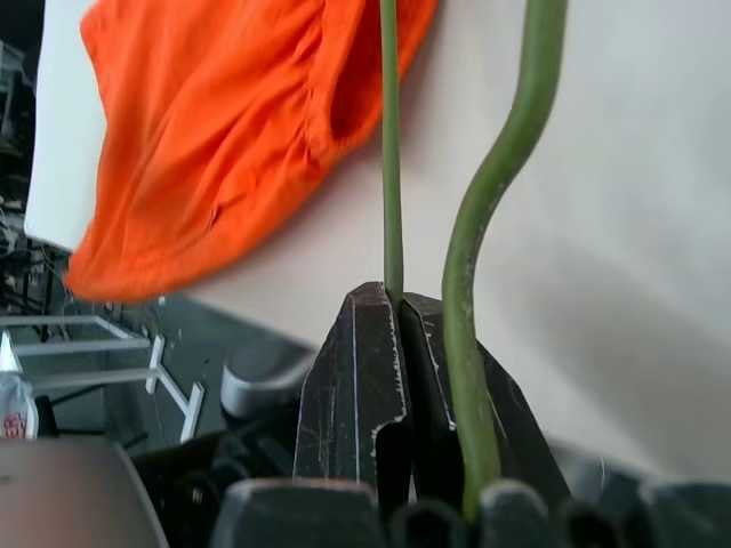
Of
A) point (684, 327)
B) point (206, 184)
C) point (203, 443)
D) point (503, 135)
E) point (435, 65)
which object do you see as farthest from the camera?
point (203, 443)

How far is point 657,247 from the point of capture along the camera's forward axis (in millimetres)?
118

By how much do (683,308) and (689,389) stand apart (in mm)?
20

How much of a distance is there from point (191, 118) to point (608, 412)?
265 millimetres

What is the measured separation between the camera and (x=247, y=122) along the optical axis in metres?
0.229

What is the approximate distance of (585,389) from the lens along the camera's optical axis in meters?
0.128

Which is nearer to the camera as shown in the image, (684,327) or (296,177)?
(684,327)

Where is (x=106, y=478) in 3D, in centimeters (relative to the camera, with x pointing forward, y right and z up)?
(26.7, -15.1, -12.3)

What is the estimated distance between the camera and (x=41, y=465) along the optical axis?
0.267 meters

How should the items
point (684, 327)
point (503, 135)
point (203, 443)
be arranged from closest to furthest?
1. point (503, 135)
2. point (684, 327)
3. point (203, 443)

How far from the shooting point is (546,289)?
13.7 centimetres

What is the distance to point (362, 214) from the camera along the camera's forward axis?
18.6 cm

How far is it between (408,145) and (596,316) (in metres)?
0.089

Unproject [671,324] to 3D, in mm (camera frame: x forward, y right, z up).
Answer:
(115, 80, -13)

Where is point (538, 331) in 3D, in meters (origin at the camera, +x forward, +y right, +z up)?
(0.137, 0.055, -0.018)

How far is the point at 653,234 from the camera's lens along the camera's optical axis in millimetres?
118

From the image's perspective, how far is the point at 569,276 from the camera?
132 mm

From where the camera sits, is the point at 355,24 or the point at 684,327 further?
the point at 355,24

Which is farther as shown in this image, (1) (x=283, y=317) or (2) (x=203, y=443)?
(2) (x=203, y=443)

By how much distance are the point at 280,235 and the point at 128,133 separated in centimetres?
19.8

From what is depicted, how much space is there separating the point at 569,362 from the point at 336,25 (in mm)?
153

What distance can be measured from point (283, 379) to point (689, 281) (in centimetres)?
34.7

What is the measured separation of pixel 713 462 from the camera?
108mm
